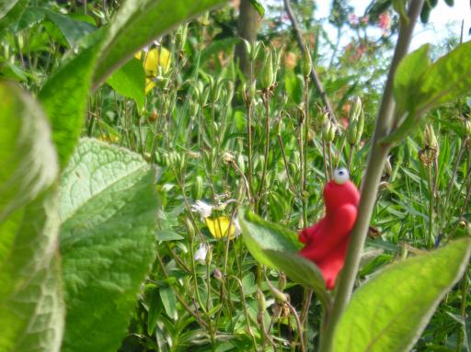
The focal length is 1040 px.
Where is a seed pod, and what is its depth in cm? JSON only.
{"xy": [355, 122], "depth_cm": 61.8}
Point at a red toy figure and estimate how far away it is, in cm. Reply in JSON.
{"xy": [332, 227], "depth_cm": 42.0}
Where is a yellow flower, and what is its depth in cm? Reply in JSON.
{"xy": [154, 64], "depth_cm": 94.7}
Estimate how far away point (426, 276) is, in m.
0.376
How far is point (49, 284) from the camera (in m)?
0.342
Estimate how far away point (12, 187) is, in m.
0.317
